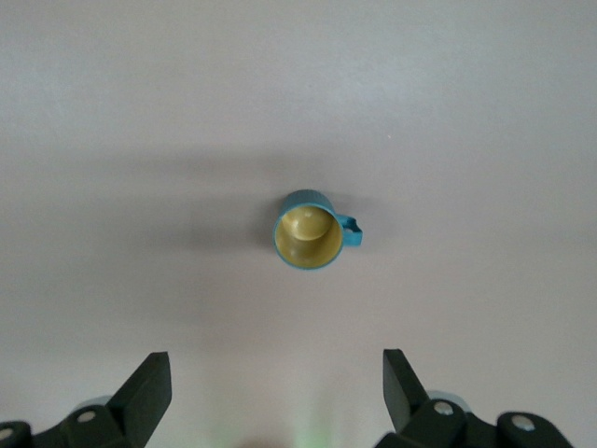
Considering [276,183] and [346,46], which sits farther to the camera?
[276,183]

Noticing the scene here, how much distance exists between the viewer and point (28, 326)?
0.56 m

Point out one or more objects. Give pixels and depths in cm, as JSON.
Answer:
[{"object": "cup", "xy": [308, 231], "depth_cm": 49.0}]

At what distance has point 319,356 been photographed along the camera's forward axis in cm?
56.7

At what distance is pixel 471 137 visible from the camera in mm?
465

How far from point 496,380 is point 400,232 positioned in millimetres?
305

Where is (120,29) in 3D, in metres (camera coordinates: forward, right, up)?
(0.435, -0.219, 0.239)

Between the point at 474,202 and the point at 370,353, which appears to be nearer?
the point at 474,202

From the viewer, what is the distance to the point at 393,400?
5.28 inches

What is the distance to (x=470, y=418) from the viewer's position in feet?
0.34

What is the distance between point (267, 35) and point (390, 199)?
0.26 meters

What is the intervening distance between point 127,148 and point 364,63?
12.81 inches

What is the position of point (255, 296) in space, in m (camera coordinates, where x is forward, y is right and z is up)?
(0.538, -0.068, -0.105)

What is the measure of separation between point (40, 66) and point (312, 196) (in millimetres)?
378

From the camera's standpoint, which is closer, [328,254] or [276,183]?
[328,254]

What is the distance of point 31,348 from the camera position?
0.57m

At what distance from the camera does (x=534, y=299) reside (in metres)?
0.53

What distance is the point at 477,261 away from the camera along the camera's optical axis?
0.52 meters
